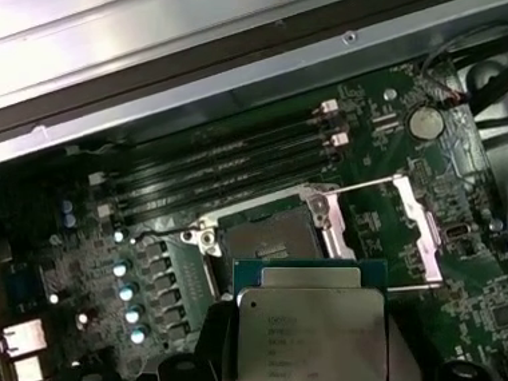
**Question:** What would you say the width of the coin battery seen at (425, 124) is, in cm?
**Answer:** 2.3 cm.

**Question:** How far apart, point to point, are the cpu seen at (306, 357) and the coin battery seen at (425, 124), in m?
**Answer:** 0.209 m.

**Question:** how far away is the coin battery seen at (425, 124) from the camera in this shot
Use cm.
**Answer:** 32.1 cm.

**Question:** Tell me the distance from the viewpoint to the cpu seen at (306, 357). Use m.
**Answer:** 0.143 m.

